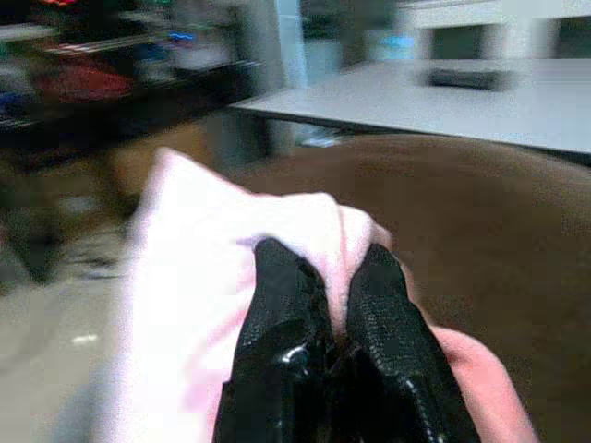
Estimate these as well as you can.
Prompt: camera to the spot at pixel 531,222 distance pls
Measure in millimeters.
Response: 423

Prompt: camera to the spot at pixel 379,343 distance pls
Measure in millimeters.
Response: 61

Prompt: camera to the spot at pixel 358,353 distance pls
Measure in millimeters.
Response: 62

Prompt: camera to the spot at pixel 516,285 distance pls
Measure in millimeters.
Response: 419

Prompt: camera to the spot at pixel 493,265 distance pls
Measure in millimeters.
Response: 442

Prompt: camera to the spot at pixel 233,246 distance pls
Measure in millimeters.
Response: 119

